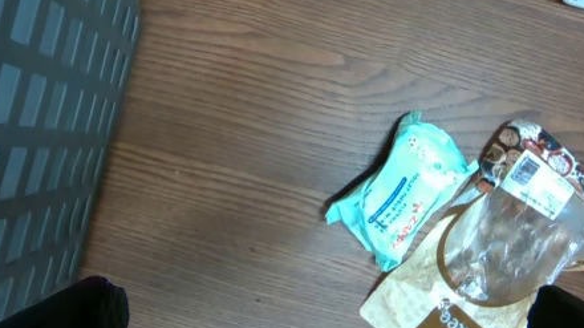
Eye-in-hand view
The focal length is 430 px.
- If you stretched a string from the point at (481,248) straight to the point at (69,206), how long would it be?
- 32 centimetres
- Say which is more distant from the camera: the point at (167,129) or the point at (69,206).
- the point at (167,129)
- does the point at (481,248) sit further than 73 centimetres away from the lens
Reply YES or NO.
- NO
